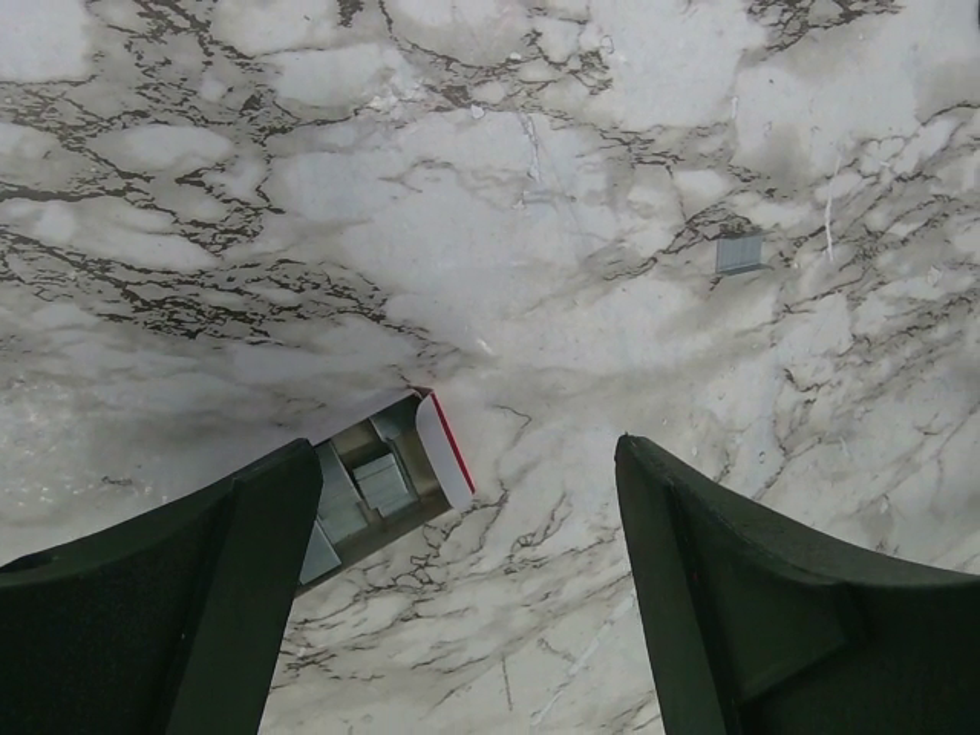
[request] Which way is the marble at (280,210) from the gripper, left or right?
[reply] From what I can see, left.
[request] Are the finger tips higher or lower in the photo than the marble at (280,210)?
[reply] The finger tips are lower in the photo.
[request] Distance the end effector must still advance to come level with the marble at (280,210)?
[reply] Looks like 4.2 cm.
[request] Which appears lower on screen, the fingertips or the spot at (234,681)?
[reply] The spot at (234,681) is lower in the photo.
